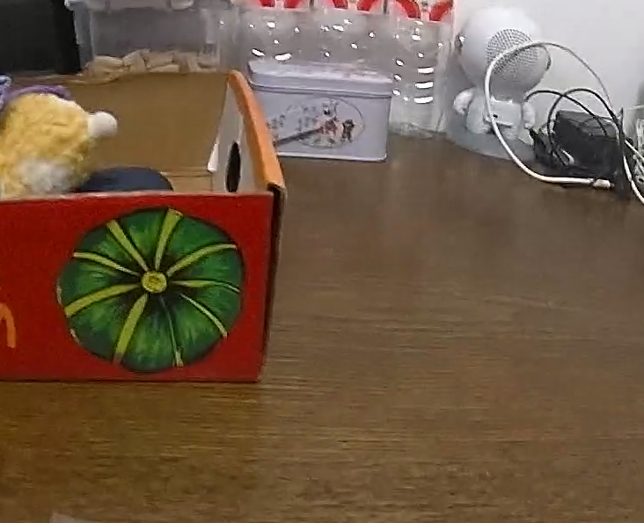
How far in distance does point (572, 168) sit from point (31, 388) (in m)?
0.49

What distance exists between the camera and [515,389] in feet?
0.80

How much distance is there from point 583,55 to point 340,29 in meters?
0.26

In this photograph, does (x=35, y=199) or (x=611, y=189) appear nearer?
(x=35, y=199)

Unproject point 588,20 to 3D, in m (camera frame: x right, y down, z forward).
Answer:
(0.275, -0.247, 0.590)

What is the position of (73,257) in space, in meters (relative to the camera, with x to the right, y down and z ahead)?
(-0.074, -0.002, 0.188)

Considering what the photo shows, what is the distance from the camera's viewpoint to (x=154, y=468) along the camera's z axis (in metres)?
0.18

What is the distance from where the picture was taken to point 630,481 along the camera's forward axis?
20.3cm

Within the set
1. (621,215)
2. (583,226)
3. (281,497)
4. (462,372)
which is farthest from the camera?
(621,215)

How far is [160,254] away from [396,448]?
96mm

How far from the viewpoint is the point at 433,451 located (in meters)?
0.20

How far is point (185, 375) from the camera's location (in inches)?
8.49

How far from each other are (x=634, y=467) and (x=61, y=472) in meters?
0.20

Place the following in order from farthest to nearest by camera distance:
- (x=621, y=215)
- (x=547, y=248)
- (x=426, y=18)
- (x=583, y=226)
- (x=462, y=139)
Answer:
(x=462, y=139) > (x=426, y=18) > (x=621, y=215) > (x=583, y=226) > (x=547, y=248)

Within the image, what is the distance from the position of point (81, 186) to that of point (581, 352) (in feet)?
0.78

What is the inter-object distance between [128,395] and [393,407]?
0.09 metres

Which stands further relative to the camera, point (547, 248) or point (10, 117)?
point (547, 248)

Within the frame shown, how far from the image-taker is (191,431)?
0.20 m

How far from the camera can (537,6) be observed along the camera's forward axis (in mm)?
581

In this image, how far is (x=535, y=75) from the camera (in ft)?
1.79

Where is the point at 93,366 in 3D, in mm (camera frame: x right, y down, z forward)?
(-76, 35, 208)

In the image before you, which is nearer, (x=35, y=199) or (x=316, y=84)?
(x=35, y=199)

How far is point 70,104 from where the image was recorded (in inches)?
10.74
